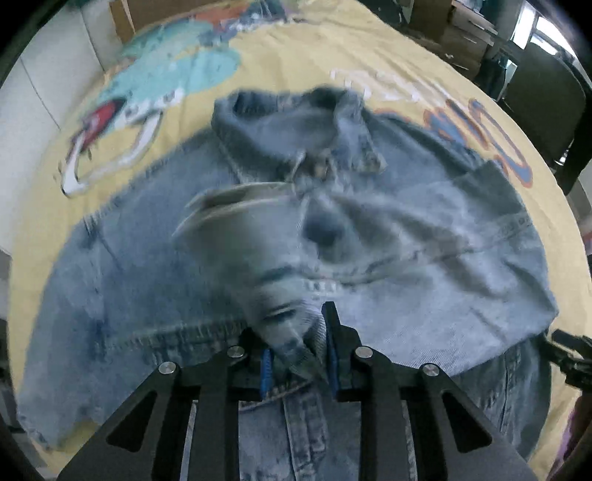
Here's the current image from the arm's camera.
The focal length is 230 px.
Q: Tell me the distance between the camera and the surface at 449,356. Reply in plain English.
A: Around 125 millimeters.
Q: Can you tell how far the surface at 255,174 is from the camera? Reply in plain English.
A: That's 193 millimeters.
Q: Could you estimate how far the surface at 383,373 is from the camera? Reply in plain English.
A: It's about 64 millimeters away.
Q: Between the surface at 341,349 and the surface at 406,258, which is further from where the shot was taken? Reply in plain English.
A: The surface at 406,258 is more distant.
